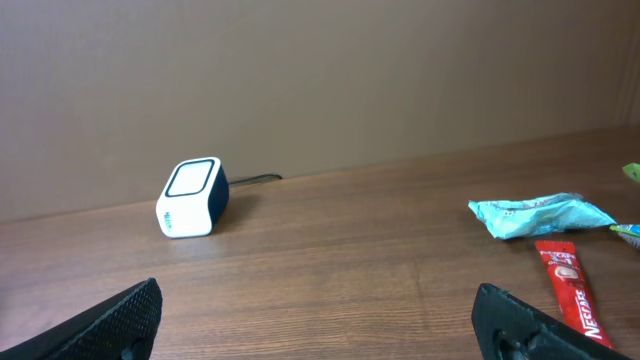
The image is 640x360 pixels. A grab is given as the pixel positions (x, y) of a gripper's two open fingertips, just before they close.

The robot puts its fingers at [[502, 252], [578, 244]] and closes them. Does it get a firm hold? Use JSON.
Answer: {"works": false, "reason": "slips"}

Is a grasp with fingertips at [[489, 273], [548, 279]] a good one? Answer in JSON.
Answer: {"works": false, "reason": "finger_hits_object"}

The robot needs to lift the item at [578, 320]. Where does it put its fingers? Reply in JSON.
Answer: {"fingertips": [[536, 283], [601, 290]]}

